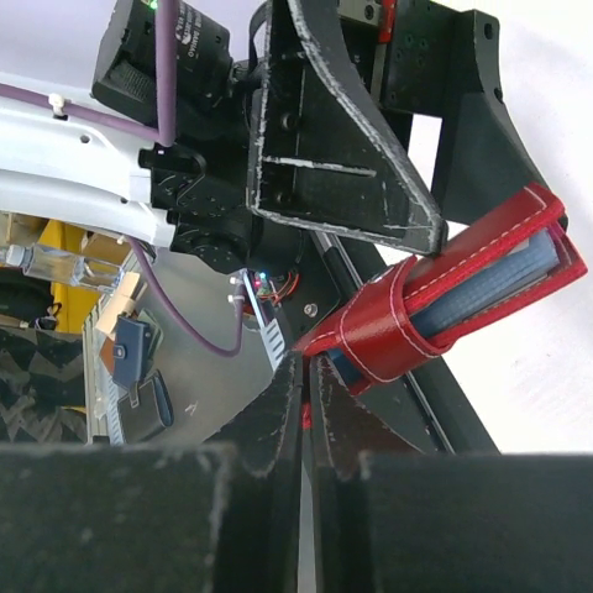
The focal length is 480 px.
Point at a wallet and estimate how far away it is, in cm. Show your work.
Location: (515, 256)
Endpoints: (419, 260), (464, 335)
Apparent size = √((464 - 419)² + (335 - 260)²) = 87 px
Real size ≈ 2.8 cm
Distance from the camera = focal length × real size / apparent size = 480 × 2.8 / 87 = 15.4 cm
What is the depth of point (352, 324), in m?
0.158
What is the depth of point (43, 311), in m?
2.517
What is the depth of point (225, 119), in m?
0.293
